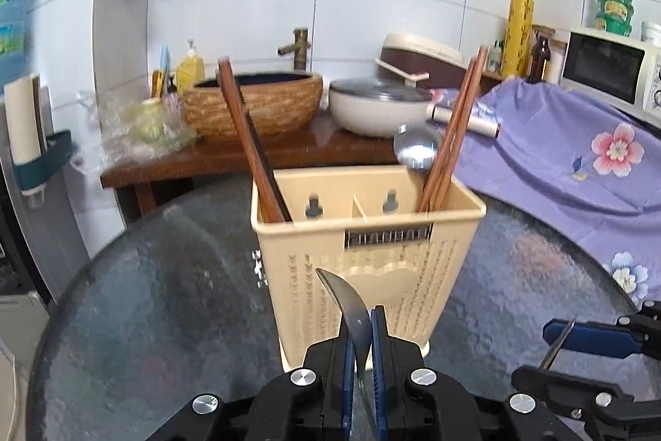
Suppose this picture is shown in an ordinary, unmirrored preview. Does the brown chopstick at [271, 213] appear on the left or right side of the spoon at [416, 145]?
left

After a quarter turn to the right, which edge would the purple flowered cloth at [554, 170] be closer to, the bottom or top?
bottom

